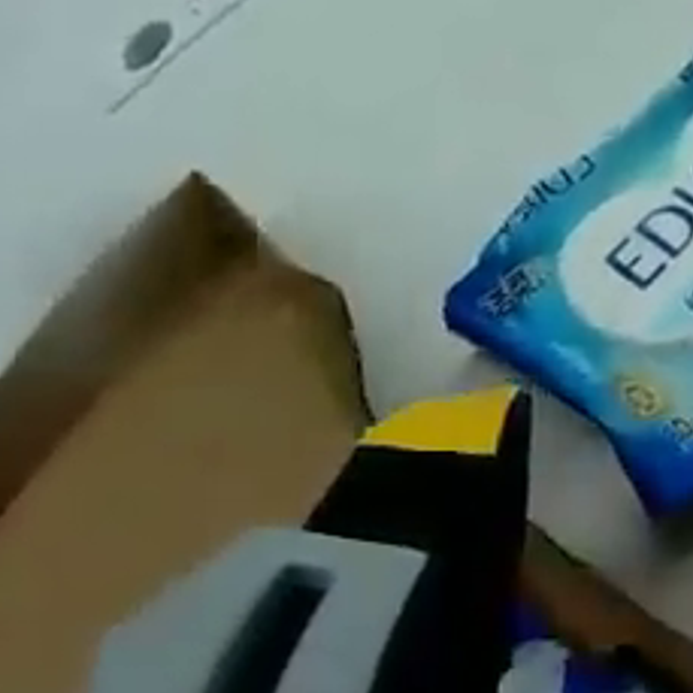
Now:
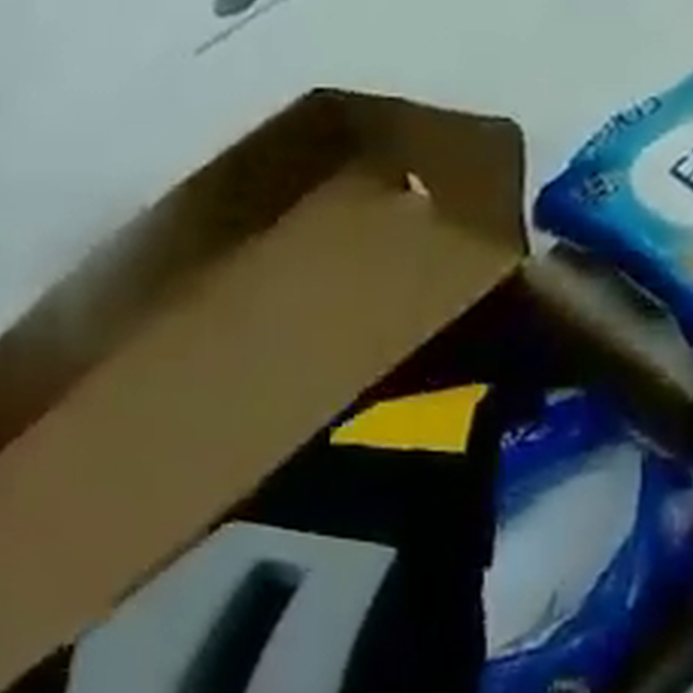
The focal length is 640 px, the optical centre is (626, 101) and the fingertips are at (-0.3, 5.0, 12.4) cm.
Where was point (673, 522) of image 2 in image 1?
out of view
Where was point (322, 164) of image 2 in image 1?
[216, 255]
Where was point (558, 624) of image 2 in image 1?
out of view
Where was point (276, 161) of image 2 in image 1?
[166, 260]
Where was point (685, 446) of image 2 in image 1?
[614, 656]
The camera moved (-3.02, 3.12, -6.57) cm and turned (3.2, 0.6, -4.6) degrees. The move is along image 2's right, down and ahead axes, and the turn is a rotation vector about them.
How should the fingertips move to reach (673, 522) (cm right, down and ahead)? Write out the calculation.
In image 1: out of view, so can't triangulate
Estimated depth ≈ 15.3 cm
Right of the camera ≈ 1.3 cm
Down from the camera ≈ 11.9 cm
Offset = (right, down, depth) - fingertips = (1.3, 11.9, 15.3) - (-0.3, 5.0, 12.4) = (1.6, 6.9, 2.9) cm
Between the fingers? no
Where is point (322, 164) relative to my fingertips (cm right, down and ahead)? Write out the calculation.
In image 1: (216, 255)
Lens distortion: too large to triangulate
Estimated depth ≈ 27.2 cm
Right of the camera ≈ -14.1 cm
Down from the camera ≈ 2.9 cm
Offset = (right, down, depth) - fingertips = (-14.1, 2.9, 27.2) - (-0.3, 5.0, 12.4) = (-13.8, -2.1, 14.8) cm
Between the fingers? no
